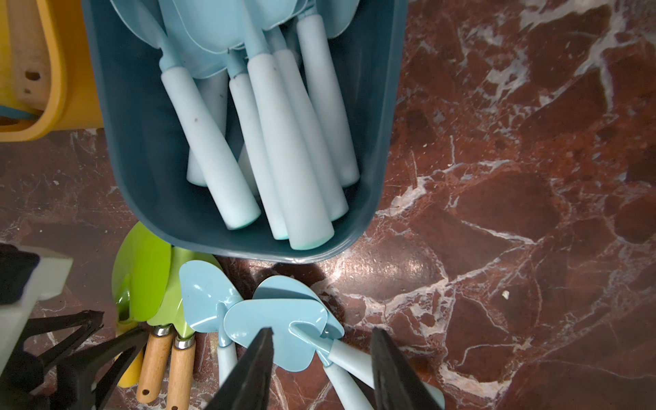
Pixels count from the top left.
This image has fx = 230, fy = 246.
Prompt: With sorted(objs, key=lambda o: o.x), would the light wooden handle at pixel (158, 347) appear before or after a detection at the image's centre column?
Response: before

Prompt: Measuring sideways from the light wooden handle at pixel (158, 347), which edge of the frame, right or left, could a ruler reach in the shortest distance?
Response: left

